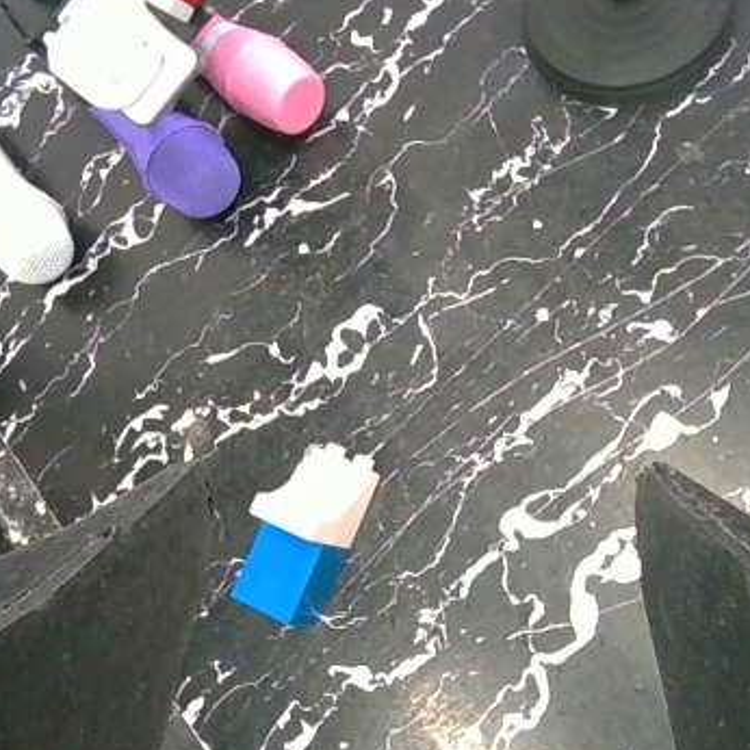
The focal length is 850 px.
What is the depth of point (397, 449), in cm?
41.4
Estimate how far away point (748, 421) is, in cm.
37.5
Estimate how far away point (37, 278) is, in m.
0.479
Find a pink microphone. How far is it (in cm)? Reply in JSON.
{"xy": [265, 81], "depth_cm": 45.2}
